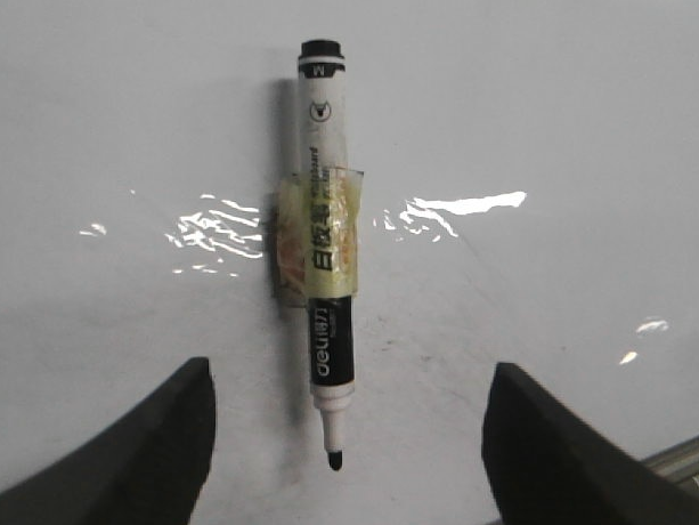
The spot at pixel (310, 307) vs the spot at pixel (486, 101): is the first one farther from the camera?
A: No
B: Yes
-> A
Tell me how far into the scene the spot at pixel (41, 110) sits, measured from the camera.
A: 7 centimetres
B: 73 centimetres
C: 33 centimetres
D: 15 centimetres
-> D
Tell me the distance from the viewpoint to the spot at pixel (357, 128).
A: 19 centimetres
B: 27 centimetres
-> A
Depth reading at the spot at pixel (425, 261)?
A: 8 centimetres
B: 5 centimetres
C: 21 centimetres
D: 13 centimetres
-> C
the depth at the spot at pixel (489, 196)?
A: 36 centimetres
B: 22 centimetres
-> B
Looking at this photo, what's the depth of the spot at pixel (286, 370)?
A: 3 centimetres
B: 19 centimetres
C: 6 centimetres
D: 10 centimetres
-> B
